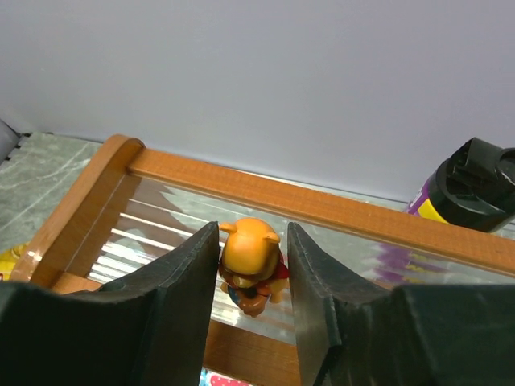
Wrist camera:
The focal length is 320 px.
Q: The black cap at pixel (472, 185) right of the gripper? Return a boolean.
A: True
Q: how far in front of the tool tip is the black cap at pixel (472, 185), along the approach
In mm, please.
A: 69
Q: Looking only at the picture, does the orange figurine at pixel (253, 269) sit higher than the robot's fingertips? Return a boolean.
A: False
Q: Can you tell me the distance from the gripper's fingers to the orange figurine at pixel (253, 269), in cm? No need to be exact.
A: 3
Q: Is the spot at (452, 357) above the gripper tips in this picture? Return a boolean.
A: False
